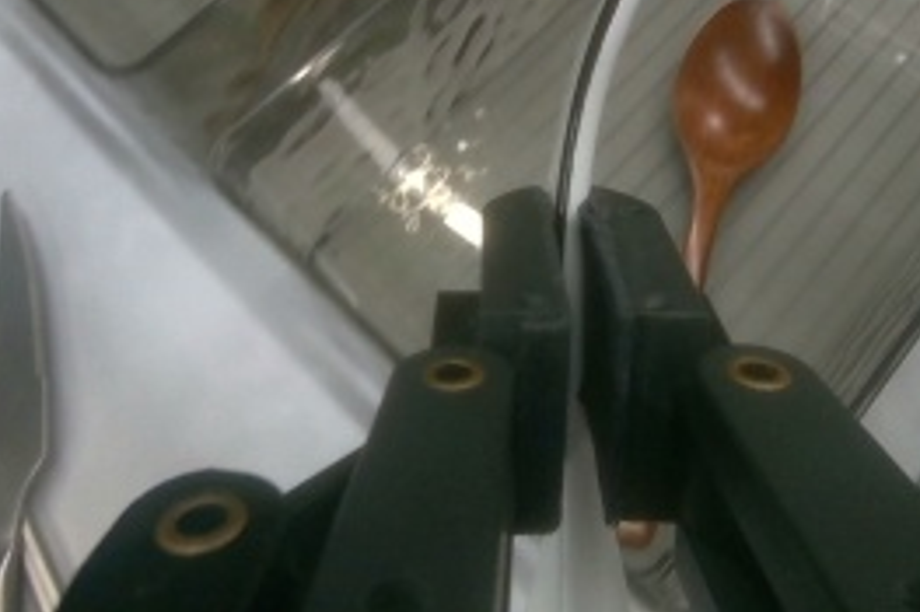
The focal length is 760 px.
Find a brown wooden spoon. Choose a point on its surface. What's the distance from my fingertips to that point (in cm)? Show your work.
Where the fingertips would meet: pixel (556, 241), depth ≈ 11.2 cm
Brown wooden spoon: pixel (736, 110), depth ≈ 25.1 cm
Ahead = object depth − fingertip depth = 25.1 − 11.2 = 13.9 cm
Right of the fingertips ≈ 7.0 cm
Down from the fingertips ≈ -3.5 cm
Distance = √(ahead² + right² + down²) = √(13.9² + 7.0² + (-3.5)²) = 16.0 cm
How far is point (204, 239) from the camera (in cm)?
26.5
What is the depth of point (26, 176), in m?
0.279
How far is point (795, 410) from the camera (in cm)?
6.0
